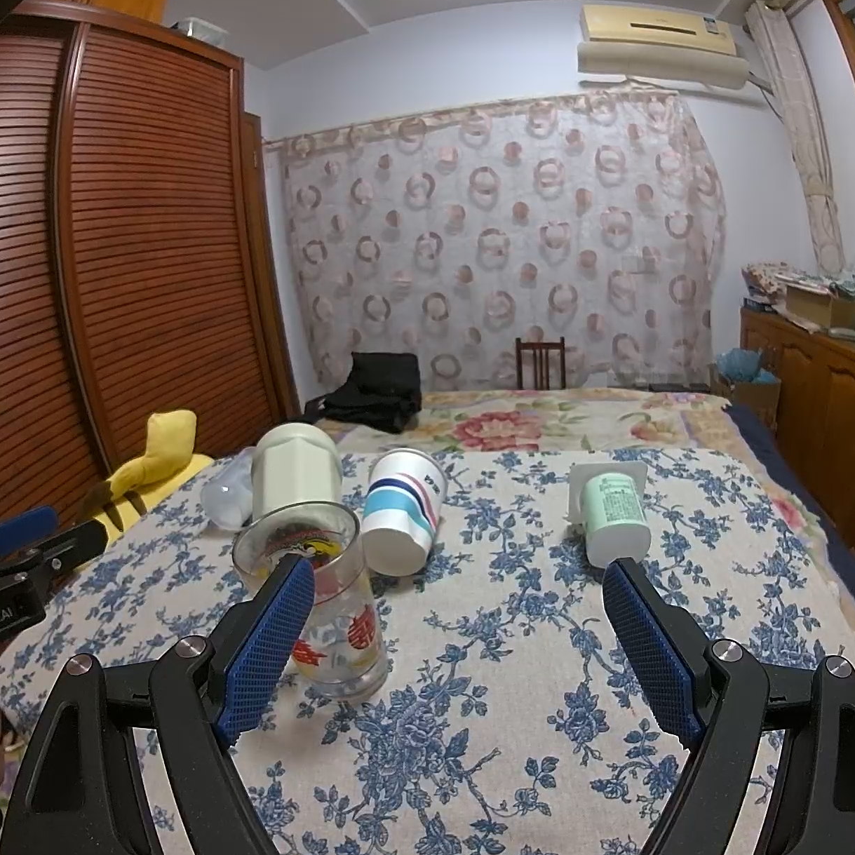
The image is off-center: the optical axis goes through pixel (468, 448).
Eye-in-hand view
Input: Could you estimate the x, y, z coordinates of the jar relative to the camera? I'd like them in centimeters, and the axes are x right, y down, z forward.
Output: (-12.7, 2.4, 32.4)
